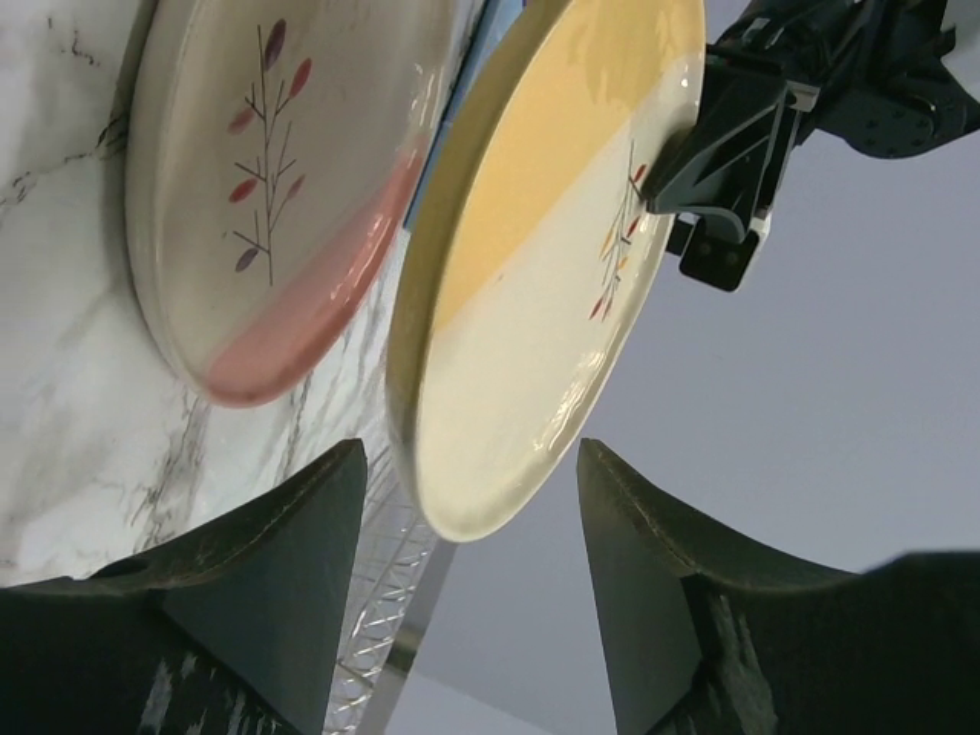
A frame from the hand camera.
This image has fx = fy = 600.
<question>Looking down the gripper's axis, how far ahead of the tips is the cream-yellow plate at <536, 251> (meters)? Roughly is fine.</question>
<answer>It's 0.07 m.</answer>
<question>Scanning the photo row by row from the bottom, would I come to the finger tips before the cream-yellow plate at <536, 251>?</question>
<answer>Yes.</answer>
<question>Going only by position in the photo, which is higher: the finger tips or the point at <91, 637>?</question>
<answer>The finger tips are higher in the photo.</answer>
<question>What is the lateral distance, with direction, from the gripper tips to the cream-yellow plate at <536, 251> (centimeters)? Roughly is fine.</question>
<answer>Close to 2 cm to the right.</answer>
